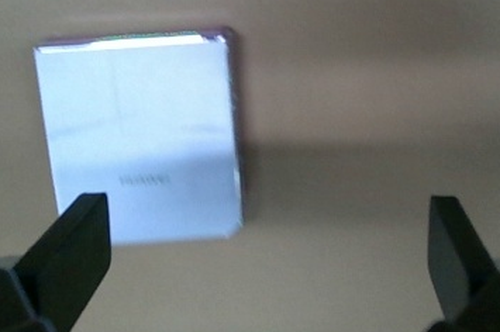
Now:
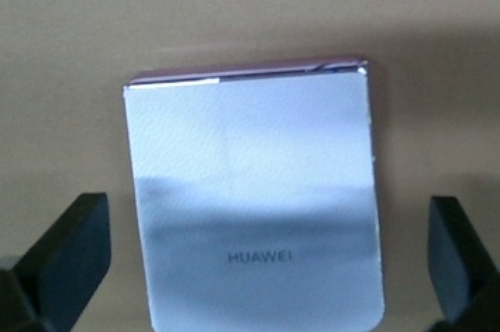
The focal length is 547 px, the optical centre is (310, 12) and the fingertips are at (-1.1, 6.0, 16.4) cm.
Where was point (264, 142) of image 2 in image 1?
[147, 94]
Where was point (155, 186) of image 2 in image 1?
[62, 127]
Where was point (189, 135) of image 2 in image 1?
[88, 88]
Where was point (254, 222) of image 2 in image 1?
[139, 154]
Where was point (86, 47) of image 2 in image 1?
[5, 14]
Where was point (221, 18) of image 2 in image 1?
out of view
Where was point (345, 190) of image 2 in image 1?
[210, 129]
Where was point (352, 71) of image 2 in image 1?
[215, 41]
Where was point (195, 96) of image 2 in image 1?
[92, 58]
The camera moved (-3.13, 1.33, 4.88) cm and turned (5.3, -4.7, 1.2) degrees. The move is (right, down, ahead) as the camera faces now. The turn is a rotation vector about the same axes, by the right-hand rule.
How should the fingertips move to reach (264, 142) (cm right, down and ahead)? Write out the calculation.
Same point in image 1: (147, 94)
Lens distortion: small
Corrected for the turn = (147, 94) rotated by (-5.3, 4.7, -1.2) degrees = (195, 147)
Shift in x = 195 - 264 = -69 px
Pixels from centre = 195 - 310 = -115 px
Depth = (focal length × move right - pixels from centre × move ahead) / shift = (547 × (-3.13) - (-115) × 4.88) / (-69) = (-1712.11 - (-561.2)) / (-69) = -1150.91 / (-69) = 16.7 cm
Right of the camera = (x - centre x) × depth / focal length = (264 - 310) × 16.7 / 547 = -1.4 cm
Down from the camera = (y - centre y) × depth / focal length = (142 - 12) × 16.7 / 547 = 4.0 cm
Offset = (right, down, depth) - fingertips = (-1.4, 4.0, 16.7) - (-1.1, 6.0, 16.4) = (-0.3, -2.0, 0.3) cm
Would closing now pinch that exact spot? no
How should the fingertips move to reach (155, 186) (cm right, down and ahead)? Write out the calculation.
Same point in image 1: (62, 127)
Lens distortion: small
Corrected for the turn = (62, 127) rotated by (-5.3, 4.7, -1.2) degrees = (112, 181)
Shift in x = 112 - 155 = -43 px
Pixels from centre = 112 - 310 = -198 px
Depth = (focal length × move right - pixels from centre × move ahead) / shift = (547 × (-3.13) - (-198) × 4.88) / (-43) = (-1712.11 - (-966.24)) / (-43) = -745.87 / (-43) = 17.3 cm
Right of the camera = (x - centre x) × depth / focal length = (155 - 310) × 17.3 / 547 = -4.9 cm
Down from the camera = (y - centre y) × depth / focal length = (186 - 12) × 17.3 / 547 = 5.5 cm
Offset = (right, down, depth) - fingertips = (-4.9, 5.5, 17.3) - (-1.1, 6.0, 16.4) = (-3.8, -0.5, 0.9) cm
Would closing now pinch that exact spot? maybe
